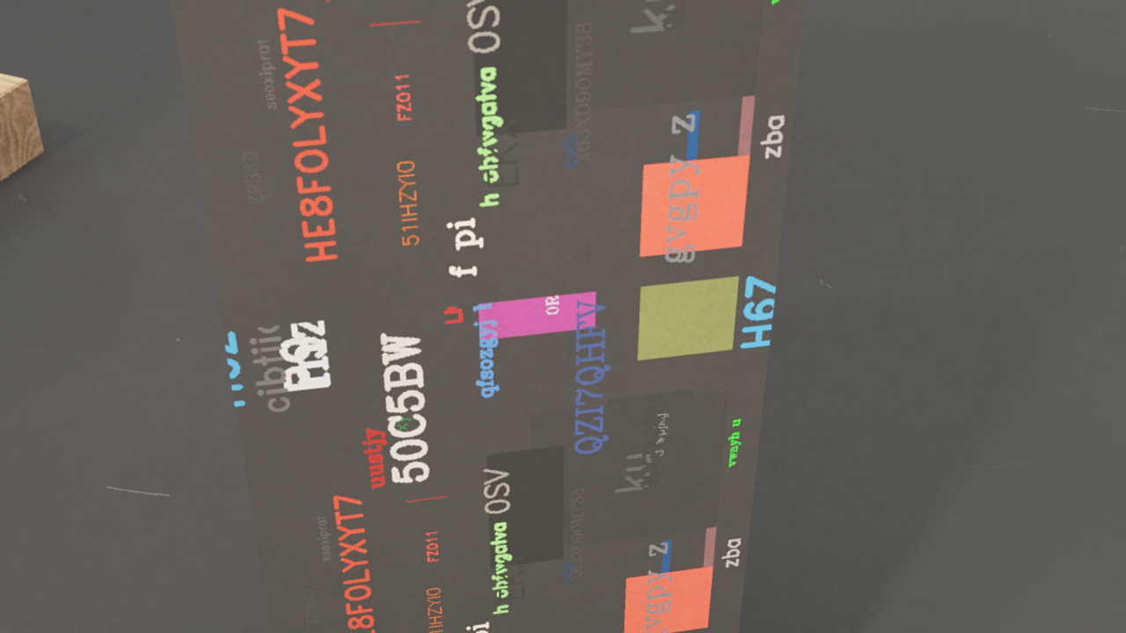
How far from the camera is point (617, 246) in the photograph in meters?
0.181

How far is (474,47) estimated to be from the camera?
0.162 meters

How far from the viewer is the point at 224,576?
0.316 m

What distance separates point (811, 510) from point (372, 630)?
0.489ft

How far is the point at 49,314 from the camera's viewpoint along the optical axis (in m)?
0.395

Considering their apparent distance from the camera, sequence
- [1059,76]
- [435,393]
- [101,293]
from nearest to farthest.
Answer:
[435,393], [101,293], [1059,76]

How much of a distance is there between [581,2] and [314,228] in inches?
1.59

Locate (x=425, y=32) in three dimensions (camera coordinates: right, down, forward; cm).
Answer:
(-1.5, -3.1, 16.0)

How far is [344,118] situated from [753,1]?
4.8 centimetres

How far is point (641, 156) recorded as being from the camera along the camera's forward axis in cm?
17.4

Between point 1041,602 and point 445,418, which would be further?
point 1041,602

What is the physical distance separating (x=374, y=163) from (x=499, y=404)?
40 mm

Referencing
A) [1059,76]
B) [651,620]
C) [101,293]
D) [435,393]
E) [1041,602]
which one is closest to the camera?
[435,393]

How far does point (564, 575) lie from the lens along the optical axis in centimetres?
21.2

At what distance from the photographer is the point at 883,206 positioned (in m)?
0.443

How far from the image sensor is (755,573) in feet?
1.043

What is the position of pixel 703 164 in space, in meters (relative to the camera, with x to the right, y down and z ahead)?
(0.017, -0.018, 0.177)

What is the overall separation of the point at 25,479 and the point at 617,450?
19.4cm

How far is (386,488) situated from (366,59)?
0.204 ft

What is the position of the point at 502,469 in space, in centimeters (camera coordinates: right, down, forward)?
(-0.8, 2.1, 19.8)

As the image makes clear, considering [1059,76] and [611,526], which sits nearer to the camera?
[611,526]

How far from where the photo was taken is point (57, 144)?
1.549 feet
